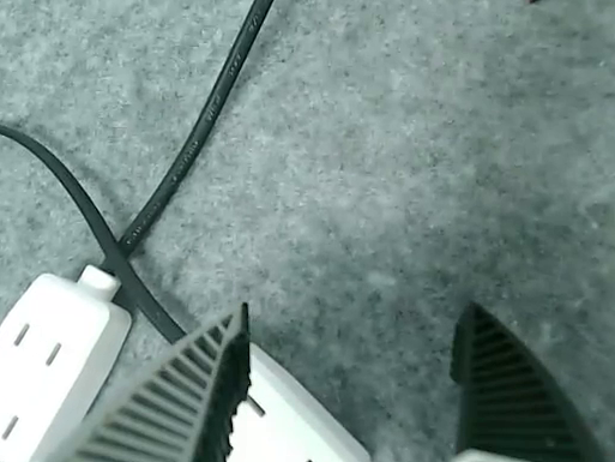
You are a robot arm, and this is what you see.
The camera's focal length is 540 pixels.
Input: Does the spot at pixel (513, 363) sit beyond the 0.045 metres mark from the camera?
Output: Yes
